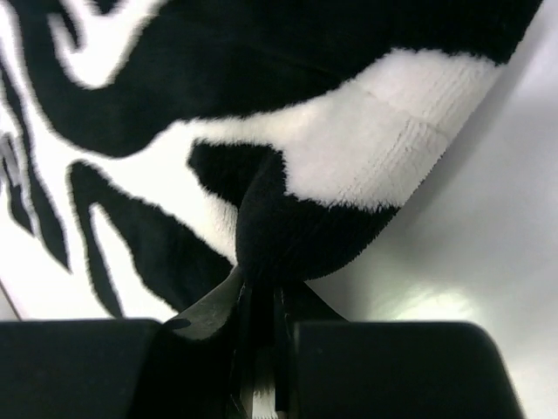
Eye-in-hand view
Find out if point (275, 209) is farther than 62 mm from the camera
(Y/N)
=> Y
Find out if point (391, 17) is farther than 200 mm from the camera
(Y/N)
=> N
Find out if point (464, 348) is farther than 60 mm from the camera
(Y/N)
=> N
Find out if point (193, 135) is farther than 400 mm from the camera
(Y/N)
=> N
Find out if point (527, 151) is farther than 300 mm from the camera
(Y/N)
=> N
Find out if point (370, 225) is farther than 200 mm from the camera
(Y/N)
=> N
